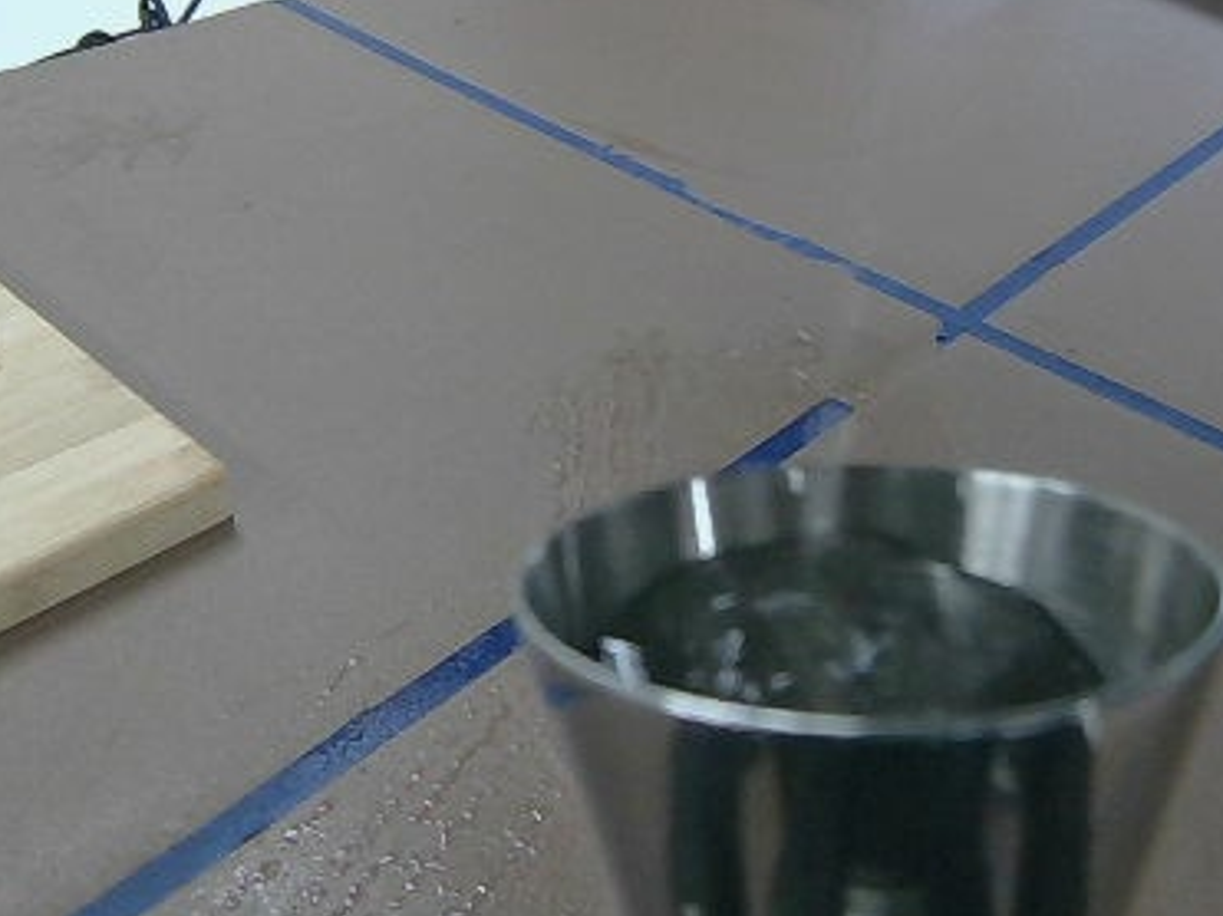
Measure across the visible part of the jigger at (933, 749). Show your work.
Real size ≈ 4.1 cm
Opposite edges: (568, 749), (1188, 749)
Apparent size = 1188 - 568 = 620 px
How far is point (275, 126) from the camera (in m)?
0.634
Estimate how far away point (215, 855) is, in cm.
32.7
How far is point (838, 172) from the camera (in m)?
0.638
